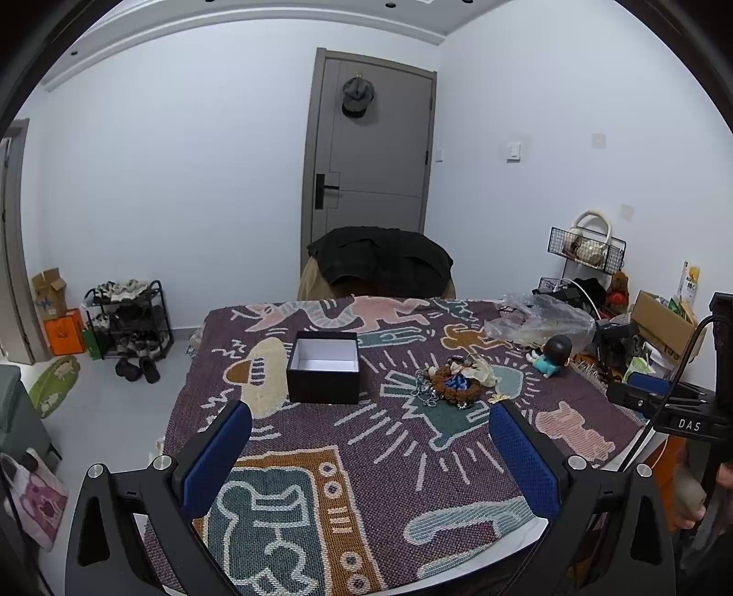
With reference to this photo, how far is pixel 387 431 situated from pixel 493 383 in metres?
0.216

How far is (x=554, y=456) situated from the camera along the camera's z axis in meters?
0.068

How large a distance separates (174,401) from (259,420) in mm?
1336

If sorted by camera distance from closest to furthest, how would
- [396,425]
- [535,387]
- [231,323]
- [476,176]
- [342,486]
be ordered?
[342,486]
[396,425]
[535,387]
[231,323]
[476,176]

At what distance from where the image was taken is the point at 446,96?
56.51 inches

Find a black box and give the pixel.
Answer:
[323,369]

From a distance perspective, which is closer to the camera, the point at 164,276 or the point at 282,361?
the point at 282,361

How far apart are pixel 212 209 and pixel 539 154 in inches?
72.26

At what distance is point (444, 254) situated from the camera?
3.210 ft

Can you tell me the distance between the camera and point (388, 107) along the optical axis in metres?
1.516

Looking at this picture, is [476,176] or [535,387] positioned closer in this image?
[535,387]

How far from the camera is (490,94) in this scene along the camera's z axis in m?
1.068

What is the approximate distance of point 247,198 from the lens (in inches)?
60.84

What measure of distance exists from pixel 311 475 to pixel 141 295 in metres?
1.807

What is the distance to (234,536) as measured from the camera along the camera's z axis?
0.195 meters

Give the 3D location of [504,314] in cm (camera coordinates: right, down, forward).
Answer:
(39.1, -1.3, 75.2)

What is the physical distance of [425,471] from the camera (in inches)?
11.83

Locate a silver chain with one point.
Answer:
[426, 394]

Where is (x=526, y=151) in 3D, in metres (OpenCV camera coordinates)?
(0.724, -0.770, 0.977)
